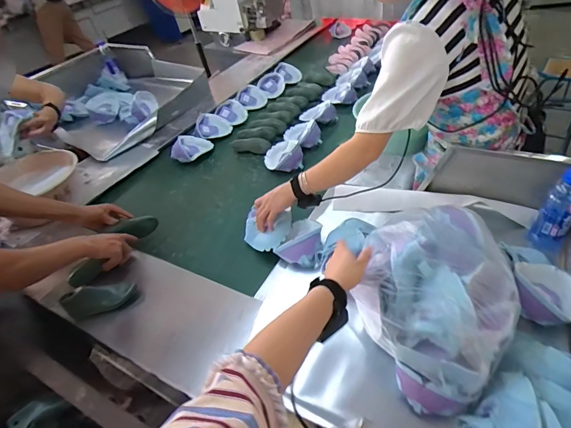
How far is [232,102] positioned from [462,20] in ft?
3.775

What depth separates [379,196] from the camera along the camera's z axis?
1.011m

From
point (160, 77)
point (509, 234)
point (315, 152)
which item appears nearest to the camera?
point (509, 234)

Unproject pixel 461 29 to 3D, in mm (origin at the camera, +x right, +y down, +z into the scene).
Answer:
(376, -394, 699)

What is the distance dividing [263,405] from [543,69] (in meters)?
2.685

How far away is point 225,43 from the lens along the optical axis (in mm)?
2434

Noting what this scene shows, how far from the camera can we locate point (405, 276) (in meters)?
0.566

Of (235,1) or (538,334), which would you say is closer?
(538,334)

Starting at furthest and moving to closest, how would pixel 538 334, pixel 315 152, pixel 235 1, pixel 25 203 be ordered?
pixel 235 1
pixel 315 152
pixel 25 203
pixel 538 334

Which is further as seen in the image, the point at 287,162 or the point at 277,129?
the point at 277,129

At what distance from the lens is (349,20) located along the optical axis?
2421 millimetres

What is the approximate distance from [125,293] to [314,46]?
7.027ft

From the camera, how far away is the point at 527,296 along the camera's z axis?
64.8cm

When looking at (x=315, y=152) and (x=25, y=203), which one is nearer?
(x=25, y=203)

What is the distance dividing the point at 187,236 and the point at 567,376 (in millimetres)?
943

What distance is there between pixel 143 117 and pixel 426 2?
122.1 centimetres

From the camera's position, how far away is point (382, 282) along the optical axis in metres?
0.590

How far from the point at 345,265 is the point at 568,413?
398mm

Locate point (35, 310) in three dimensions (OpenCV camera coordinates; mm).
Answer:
(-664, 258, 974)

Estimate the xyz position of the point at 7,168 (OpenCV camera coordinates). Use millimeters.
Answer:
(-999, -166, 1328)

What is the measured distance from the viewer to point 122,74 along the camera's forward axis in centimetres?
205.3

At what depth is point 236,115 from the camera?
1.608 m

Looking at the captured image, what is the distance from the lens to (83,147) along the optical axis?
1.654 meters
